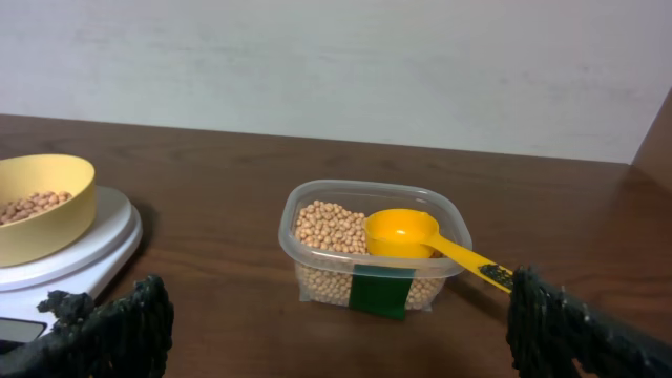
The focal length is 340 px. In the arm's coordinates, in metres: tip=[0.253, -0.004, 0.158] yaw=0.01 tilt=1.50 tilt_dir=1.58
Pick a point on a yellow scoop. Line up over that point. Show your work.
Yellow scoop: pixel (402, 229)
Where the gripper would land: below the image
Offset right in the image: about 0.065 m
Offset up in the image: about 0.181 m
Image right, in the arm's axes = (cos(yaw), sin(yaw)) = (cos(0.01), sin(0.01)) = (1.000, 0.010)
Image up, in the arm's axes = (-sin(yaw), cos(yaw)) = (-0.010, 1.000)
Move = offset right * image right + offset up * image up = 0.065 * (1.000, 0.010) + 0.181 * (-0.010, 1.000) = (0.063, 0.182) m
Target = tip + move = (0.253, -0.004) + (0.063, 0.182) = (0.316, 0.178) m
Length of the move = sqrt(0.063^2 + 0.182^2) = 0.193 m
Lined up to begin with (within 0.02 m)? 0.193 >= 0.02, so no
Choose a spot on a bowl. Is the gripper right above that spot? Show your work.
Bowl: pixel (34, 236)
Where the gripper would land: below the image
Offset right in the image: about -0.221 m
Offset up in the image: about 0.135 m
Image right, in the arm's axes = (cos(yaw), sin(yaw)) = (cos(0.01), sin(0.01)) = (1.000, 0.010)
Image up, in the arm's axes = (-sin(yaw), cos(yaw)) = (-0.010, 1.000)
Move = offset right * image right + offset up * image up = -0.221 * (1.000, 0.010) + 0.135 * (-0.010, 1.000) = (-0.222, 0.133) m
Target = tip + move = (0.253, -0.004) + (-0.222, 0.133) = (0.031, 0.129) m
Length of the move = sqrt((-0.222)^2 + 0.133^2) = 0.259 m
Lined up (within 0.02 m)? 0.259 >= 0.02, so no
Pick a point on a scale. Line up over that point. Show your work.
Scale: pixel (78, 269)
Where the gripper would land: below the image
Offset right in the image: about -0.210 m
Offset up in the image: about 0.148 m
Image right, in the arm's axes = (cos(yaw), sin(yaw)) = (cos(0.01), sin(0.01)) = (1.000, 0.010)
Image up, in the arm's axes = (-sin(yaw), cos(yaw)) = (-0.010, 1.000)
Move = offset right * image right + offset up * image up = -0.210 * (1.000, 0.010) + 0.148 * (-0.010, 1.000) = (-0.211, 0.146) m
Target = tip + move = (0.253, -0.004) + (-0.211, 0.146) = (0.042, 0.142) m
Length of the move = sqrt((-0.211)^2 + 0.146^2) = 0.257 m
Lined up to begin with (within 0.02 m)? 0.257 >= 0.02, so no
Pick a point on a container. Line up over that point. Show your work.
Container: pixel (328, 268)
Where the gripper would land: below the image
Offset right in the image: about 0.000 m
Offset up in the image: about 0.129 m
Image right, in the arm's axes = (cos(yaw), sin(yaw)) = (cos(0.01), sin(0.01)) = (1.000, 0.010)
Image up, in the arm's axes = (-sin(yaw), cos(yaw)) = (-0.010, 1.000)
Move = offset right * image right + offset up * image up = 0.000 * (1.000, 0.010) + 0.129 * (-0.010, 1.000) = (-0.001, 0.129) m
Target = tip + move = (0.253, -0.004) + (-0.001, 0.129) = (0.252, 0.125) m
Length of the move = sqrt((-0.001)^2 + 0.129^2) = 0.129 m
Lined up to begin with (within 0.02 m)? 0.129 >= 0.02, so no
